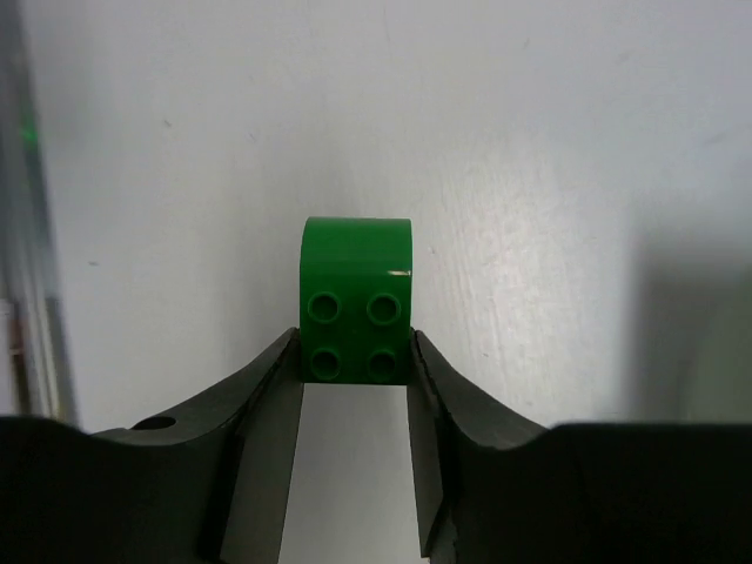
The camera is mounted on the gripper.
Set the gripper width for the green lego at (x=356, y=261): how wide is it? Report lengths in millimetres. Number only.

31

In the real world, how long is the green lego at (x=356, y=261)? Report lengths in millimetres. Number only.

48

